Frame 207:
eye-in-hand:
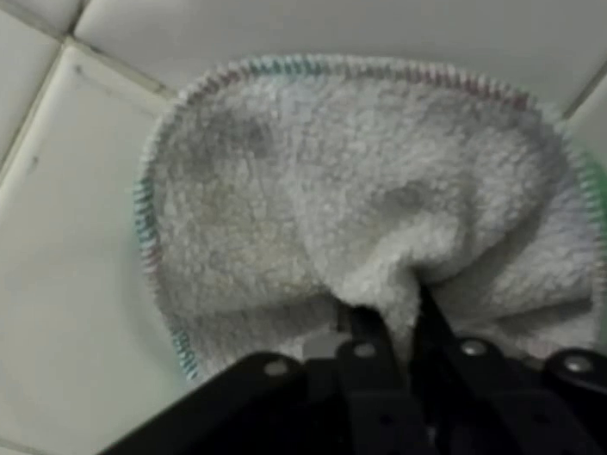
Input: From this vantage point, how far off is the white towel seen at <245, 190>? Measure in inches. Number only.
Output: 5.8
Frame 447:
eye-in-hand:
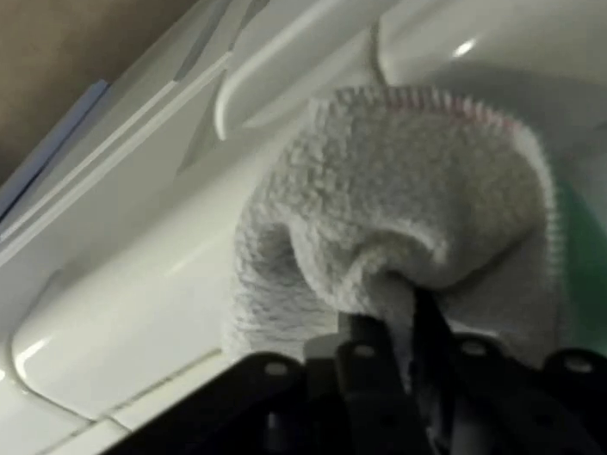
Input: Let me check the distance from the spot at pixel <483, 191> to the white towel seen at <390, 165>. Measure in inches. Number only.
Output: 0.9
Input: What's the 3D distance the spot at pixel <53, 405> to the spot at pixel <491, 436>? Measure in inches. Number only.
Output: 6.8
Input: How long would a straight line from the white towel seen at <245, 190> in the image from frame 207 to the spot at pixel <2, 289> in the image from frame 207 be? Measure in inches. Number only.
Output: 2.5
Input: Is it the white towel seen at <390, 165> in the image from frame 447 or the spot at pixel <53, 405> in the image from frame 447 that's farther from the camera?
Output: spot at pixel <53, 405> in the image from frame 447
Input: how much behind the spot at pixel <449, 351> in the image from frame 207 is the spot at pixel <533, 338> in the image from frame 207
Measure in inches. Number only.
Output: 1.3
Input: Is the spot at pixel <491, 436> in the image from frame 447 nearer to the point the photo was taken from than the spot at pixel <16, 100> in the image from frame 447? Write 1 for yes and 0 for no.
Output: 1
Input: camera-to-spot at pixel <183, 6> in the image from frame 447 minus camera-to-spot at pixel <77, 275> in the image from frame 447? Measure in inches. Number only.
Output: 34.1
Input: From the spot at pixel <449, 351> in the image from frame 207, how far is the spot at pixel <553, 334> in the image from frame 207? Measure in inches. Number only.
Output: 1.7
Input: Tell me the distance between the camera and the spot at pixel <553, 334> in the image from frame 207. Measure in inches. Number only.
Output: 6.2
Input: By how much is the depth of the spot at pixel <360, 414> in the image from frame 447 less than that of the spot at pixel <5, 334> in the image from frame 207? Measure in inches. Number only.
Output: 2.2
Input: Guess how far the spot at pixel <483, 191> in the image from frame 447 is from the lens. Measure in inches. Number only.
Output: 5.6
